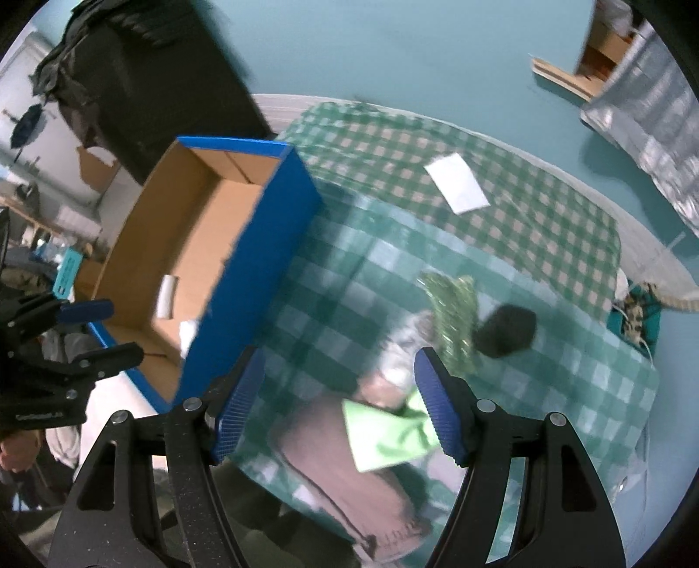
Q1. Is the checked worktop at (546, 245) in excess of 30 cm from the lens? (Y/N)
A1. Y.

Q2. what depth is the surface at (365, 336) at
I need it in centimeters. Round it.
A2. Approximately 29 cm.

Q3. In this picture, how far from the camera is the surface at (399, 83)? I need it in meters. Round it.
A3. Approximately 0.61 m.

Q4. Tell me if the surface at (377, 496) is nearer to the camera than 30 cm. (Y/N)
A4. Y.

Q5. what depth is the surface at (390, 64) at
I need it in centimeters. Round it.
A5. Approximately 55 cm.

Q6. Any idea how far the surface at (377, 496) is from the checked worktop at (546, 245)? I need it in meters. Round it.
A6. Approximately 0.72 m.

